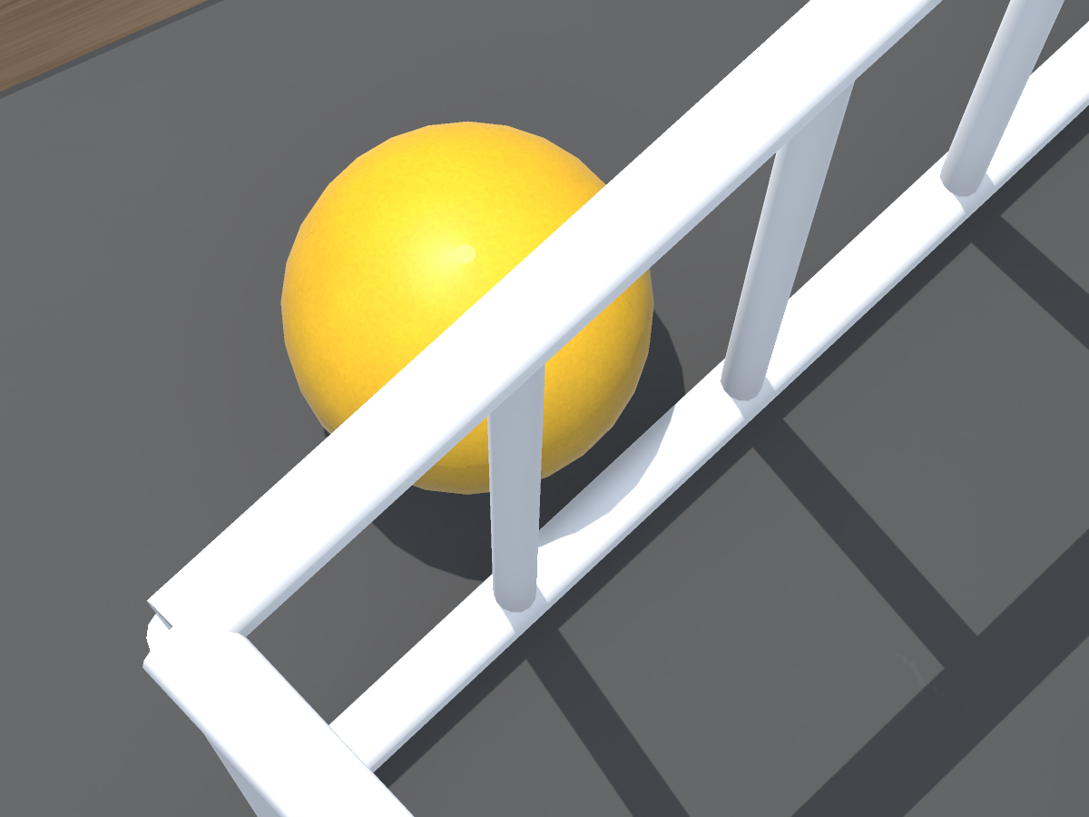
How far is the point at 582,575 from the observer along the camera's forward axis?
52.6cm

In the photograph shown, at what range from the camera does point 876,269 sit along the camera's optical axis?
1.757ft

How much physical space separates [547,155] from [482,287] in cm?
2.9

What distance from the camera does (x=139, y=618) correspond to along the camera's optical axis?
0.532 meters

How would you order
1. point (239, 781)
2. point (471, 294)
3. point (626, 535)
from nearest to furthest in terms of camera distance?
point (239, 781)
point (471, 294)
point (626, 535)

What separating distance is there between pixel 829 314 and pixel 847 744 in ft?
0.237

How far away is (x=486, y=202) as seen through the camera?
488 mm

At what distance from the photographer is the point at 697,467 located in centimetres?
53.1

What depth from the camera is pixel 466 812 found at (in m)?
0.524

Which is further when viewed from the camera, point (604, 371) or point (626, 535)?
point (626, 535)

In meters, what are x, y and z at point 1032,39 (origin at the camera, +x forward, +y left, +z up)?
(0.467, -0.072, 0.055)

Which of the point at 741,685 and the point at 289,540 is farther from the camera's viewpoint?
the point at 741,685

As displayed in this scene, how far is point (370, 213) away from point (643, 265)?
13.2 cm

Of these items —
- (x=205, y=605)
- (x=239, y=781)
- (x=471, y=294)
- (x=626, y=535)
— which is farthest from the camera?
(x=626, y=535)

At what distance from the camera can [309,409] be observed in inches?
21.30

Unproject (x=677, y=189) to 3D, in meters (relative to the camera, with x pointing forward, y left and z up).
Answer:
(0.365, -0.015, 0.025)

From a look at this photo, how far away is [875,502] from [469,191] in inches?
3.82

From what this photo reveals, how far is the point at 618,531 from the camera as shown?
52.6 cm

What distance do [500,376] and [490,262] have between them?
0.125 m

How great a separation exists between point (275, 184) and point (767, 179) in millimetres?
86

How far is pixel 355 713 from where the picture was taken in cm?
51.7

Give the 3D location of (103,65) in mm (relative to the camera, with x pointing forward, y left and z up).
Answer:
(556, 78, 60)
